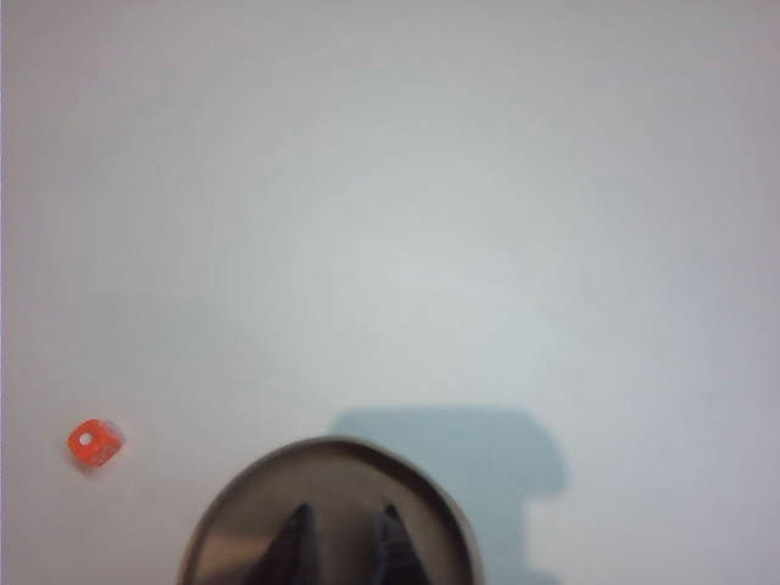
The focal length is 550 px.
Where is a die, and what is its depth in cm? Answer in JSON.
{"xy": [94, 445], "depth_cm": 18.7}
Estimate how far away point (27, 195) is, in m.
0.245
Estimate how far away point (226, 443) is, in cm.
19.8
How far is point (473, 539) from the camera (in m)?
0.182
